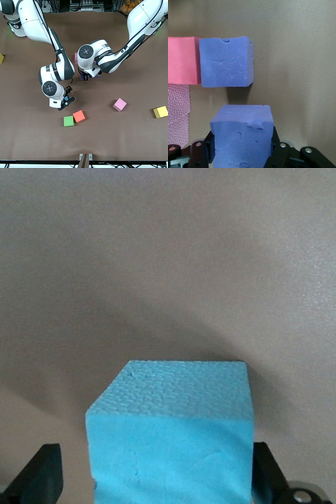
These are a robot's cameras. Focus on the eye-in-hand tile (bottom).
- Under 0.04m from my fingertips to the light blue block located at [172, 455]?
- no
